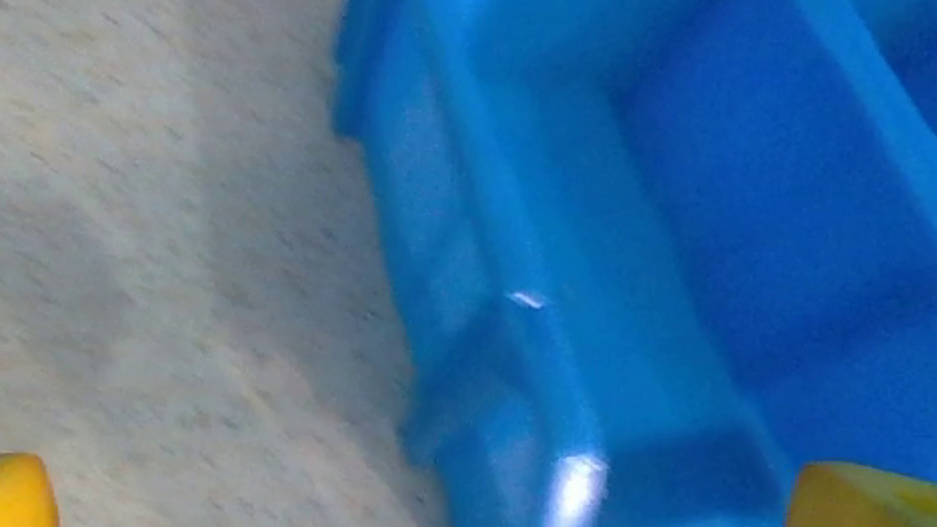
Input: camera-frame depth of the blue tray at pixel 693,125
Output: About 330 mm from the camera.
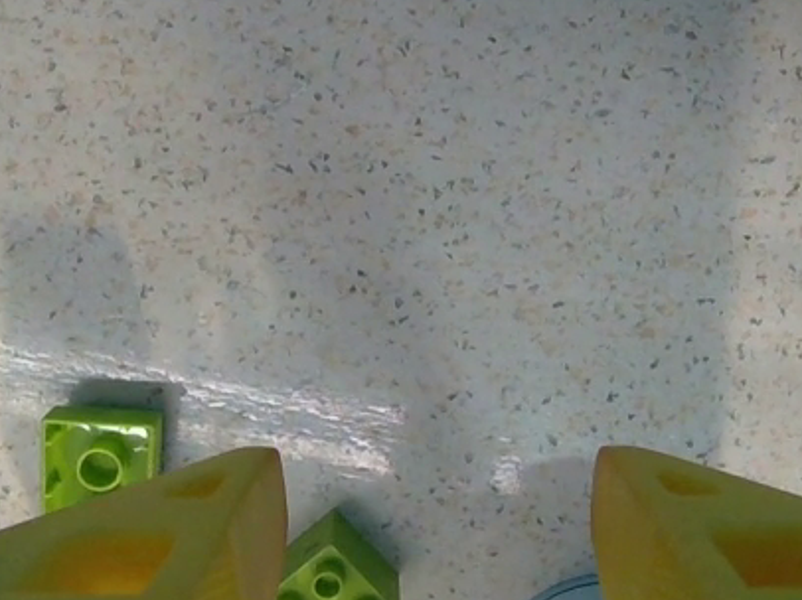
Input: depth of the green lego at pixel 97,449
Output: About 217 mm from the camera.
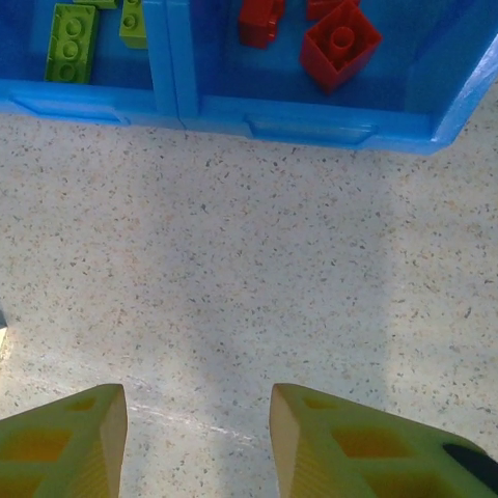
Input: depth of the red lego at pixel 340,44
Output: About 241 mm from the camera.
